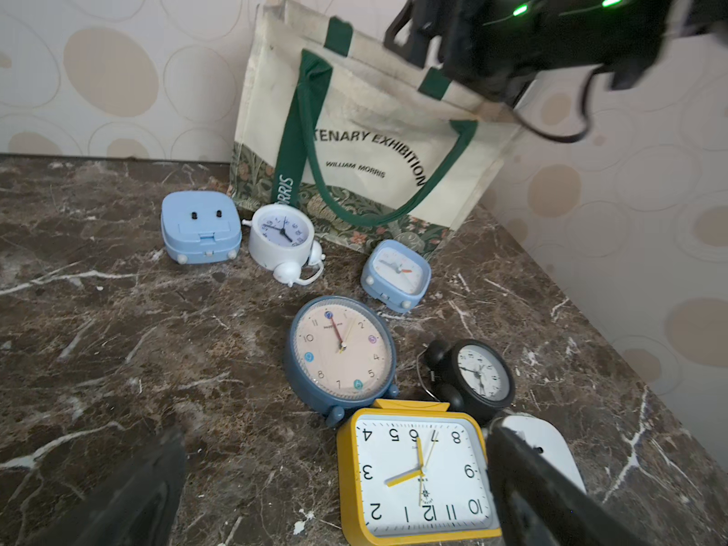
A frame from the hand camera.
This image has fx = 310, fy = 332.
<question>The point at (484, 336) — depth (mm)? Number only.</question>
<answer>482</answer>
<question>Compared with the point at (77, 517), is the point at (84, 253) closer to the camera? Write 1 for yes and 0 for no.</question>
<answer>0</answer>
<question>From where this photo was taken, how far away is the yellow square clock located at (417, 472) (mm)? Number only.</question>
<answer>287</answer>
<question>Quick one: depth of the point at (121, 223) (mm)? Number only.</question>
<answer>358</answer>
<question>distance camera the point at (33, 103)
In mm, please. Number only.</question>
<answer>361</answer>
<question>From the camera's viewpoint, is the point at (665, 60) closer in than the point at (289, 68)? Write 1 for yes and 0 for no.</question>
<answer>0</answer>
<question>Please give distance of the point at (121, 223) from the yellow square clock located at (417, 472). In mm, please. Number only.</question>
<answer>430</answer>
